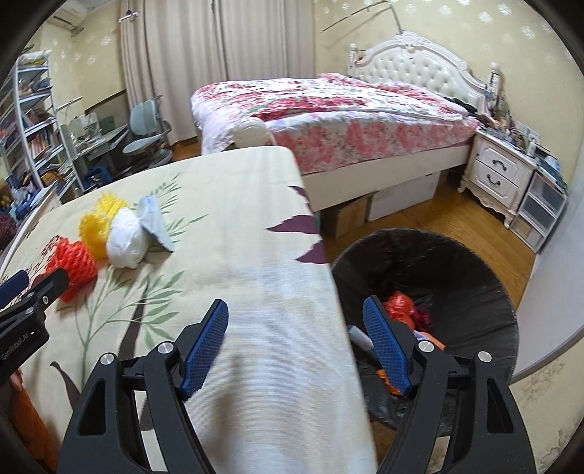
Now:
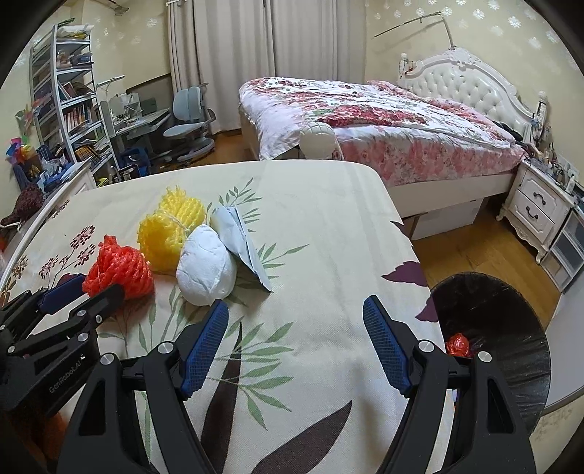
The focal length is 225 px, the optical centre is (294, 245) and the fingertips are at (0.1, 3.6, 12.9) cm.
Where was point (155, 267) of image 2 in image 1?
[95, 254]
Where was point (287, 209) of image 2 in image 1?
[199, 191]
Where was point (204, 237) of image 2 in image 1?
[123, 215]
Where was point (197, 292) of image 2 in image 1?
[116, 254]
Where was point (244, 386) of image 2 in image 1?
[145, 323]
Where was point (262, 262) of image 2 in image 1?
[169, 233]
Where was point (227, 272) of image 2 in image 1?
[137, 237]
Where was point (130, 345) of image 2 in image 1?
[79, 311]
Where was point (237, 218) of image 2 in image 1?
[152, 203]
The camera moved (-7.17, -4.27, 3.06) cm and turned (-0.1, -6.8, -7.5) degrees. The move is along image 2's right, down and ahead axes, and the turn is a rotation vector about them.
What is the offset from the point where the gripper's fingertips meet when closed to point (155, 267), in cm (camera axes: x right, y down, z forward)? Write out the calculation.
In image 1: (95, 254)
Lens distortion: too large to triangulate
Estimated depth ≈ 17.6 cm
Right of the camera ≈ -12.8 cm
Down from the camera ≈ 2.0 cm
From the fingertips = (right, down, depth) − fingertips = (-12.8, 2.0, 17.6) − (0.1, 3.6, 12.9) = (-12.9, -1.6, 4.7) cm
Between the fingers? no
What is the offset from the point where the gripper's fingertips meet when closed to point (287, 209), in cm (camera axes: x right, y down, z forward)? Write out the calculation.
In image 1: (199, 191)
Lens distortion: too large to triangulate
Estimated depth ≈ 24.3 cm
Right of the camera = (x − centre x) × depth ÷ focal length = (287 − 294) × 24.3 ÷ 225 = -0.8 cm
Down from the camera = (y − centre y) × depth ÷ focal length = (209 − 245) × 24.3 ÷ 225 = -3.9 cm
From the fingertips = (right, down, depth) − fingertips = (-0.8, -3.9, 24.3) − (0.1, 3.6, 12.9) = (-0.9, -7.5, 11.4) cm
Between the fingers? no
